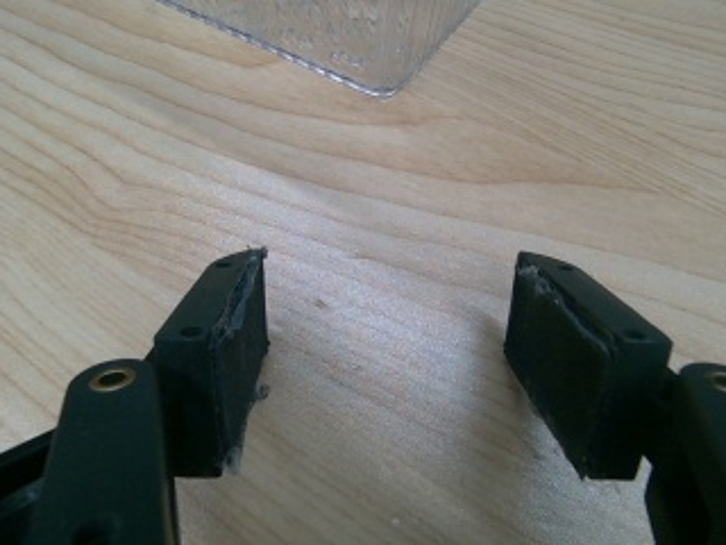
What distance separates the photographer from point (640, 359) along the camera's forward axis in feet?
0.22

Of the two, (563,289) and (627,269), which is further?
(627,269)

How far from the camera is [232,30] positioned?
6.20 inches

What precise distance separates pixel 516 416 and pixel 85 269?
10.3 cm

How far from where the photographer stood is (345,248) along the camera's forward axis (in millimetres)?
120

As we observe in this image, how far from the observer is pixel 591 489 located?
0.10 meters

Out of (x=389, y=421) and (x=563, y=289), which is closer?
(x=563, y=289)

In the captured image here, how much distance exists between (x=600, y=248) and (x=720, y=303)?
1.13 inches

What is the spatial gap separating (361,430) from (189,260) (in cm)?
5.7

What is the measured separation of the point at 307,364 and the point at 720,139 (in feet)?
0.43

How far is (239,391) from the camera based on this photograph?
0.246ft

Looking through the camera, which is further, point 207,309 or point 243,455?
point 243,455

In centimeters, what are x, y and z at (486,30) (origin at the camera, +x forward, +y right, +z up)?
(16.4, 4.1, 8.0)

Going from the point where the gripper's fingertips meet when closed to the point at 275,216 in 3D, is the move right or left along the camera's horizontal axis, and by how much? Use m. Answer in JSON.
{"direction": "left", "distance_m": 0.028}

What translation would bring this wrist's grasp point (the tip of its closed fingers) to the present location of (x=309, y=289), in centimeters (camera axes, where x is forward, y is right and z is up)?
(0.2, -1.8, 0.3)

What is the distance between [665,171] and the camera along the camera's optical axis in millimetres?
135

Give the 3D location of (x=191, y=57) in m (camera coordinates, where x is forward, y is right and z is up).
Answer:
(0.153, -0.054, 0.068)

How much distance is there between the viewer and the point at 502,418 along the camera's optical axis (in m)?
0.10

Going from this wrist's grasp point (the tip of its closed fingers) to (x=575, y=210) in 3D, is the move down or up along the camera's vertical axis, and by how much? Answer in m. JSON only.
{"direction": "up", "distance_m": 0.023}

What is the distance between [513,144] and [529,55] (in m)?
0.04

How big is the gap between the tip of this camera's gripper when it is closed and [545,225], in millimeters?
46

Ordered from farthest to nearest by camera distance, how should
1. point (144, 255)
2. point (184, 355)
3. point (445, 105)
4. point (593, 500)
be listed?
1. point (445, 105)
2. point (144, 255)
3. point (593, 500)
4. point (184, 355)

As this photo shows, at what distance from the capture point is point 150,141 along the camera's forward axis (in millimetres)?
136

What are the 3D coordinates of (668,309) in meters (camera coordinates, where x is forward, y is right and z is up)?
(0.115, 0.070, -0.009)

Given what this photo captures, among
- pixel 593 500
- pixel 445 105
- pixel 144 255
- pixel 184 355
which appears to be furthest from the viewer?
pixel 445 105

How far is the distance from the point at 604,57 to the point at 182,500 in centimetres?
17.1

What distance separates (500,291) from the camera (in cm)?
11.6
